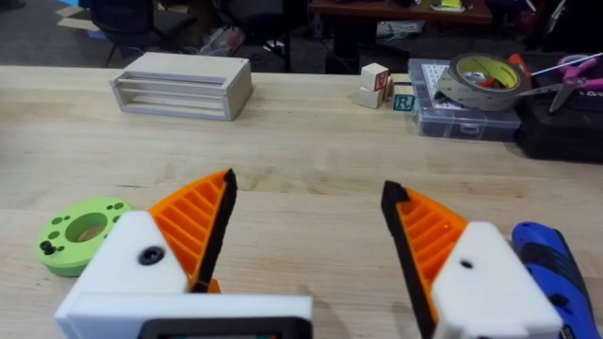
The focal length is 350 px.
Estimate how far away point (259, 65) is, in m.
2.701
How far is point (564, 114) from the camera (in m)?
0.413
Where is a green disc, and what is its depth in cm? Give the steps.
Location: (72, 235)
Endpoints: (48, 268), (103, 196)
Size in the image = sqrt((103 - 48)^2 + (268 - 196)^2) = 91 px
Real size: about 8.4 cm
Depth = focal length * real size / size in the image = 350 * 8.4 / 91 = 32.3 cm
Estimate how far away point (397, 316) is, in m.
0.288
